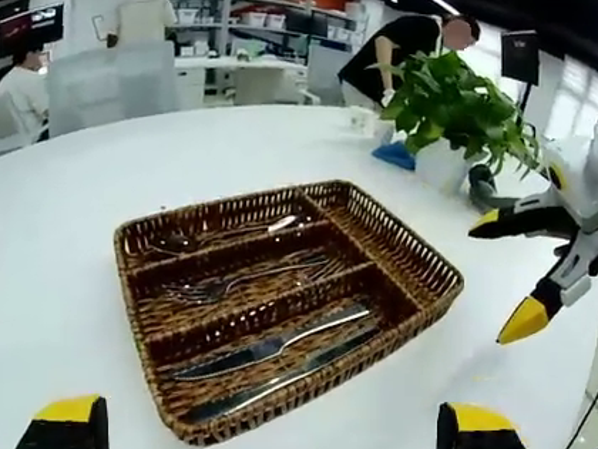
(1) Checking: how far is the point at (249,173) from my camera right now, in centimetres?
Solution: 55.9
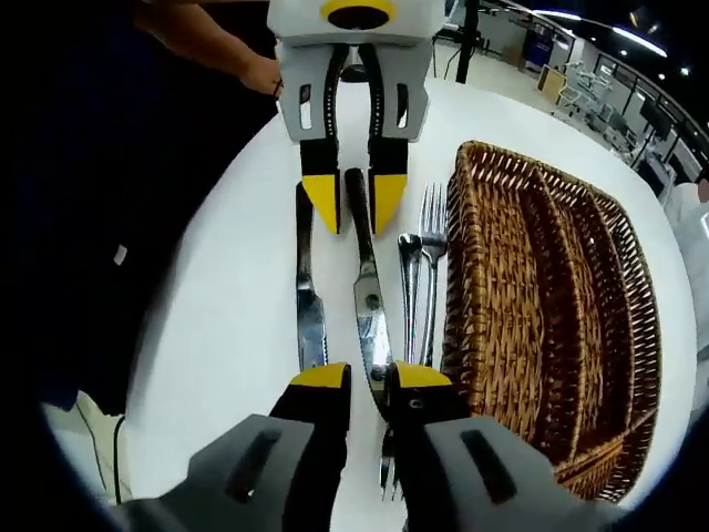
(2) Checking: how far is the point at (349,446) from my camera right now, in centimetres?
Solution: 11.0
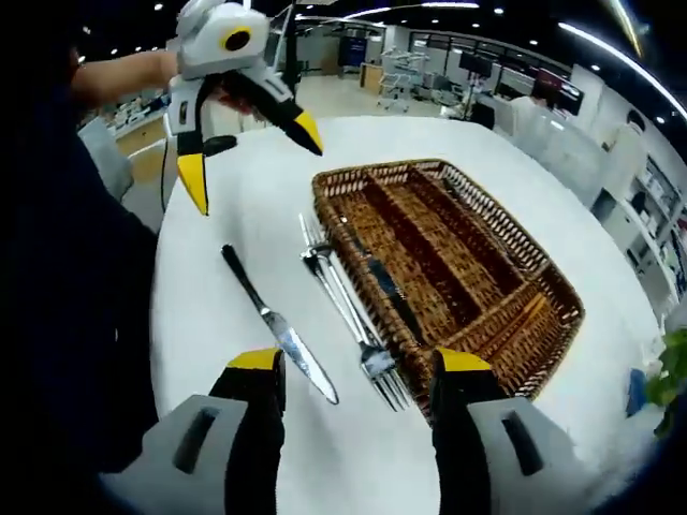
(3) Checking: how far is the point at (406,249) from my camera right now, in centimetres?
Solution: 27.6
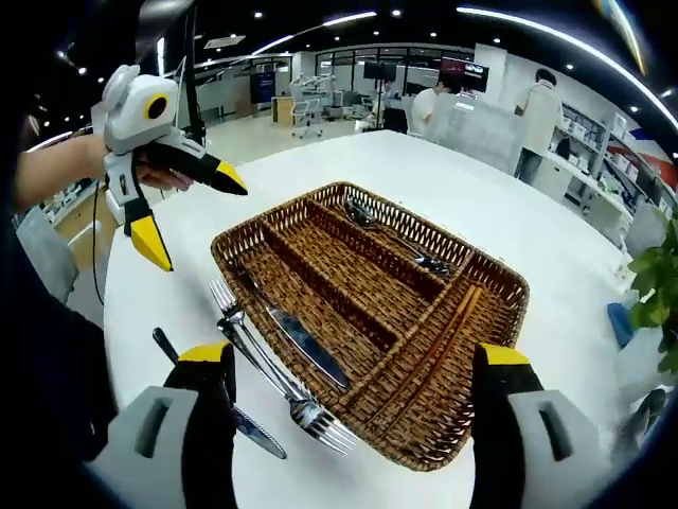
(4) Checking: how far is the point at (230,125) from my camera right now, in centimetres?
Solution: 477.2
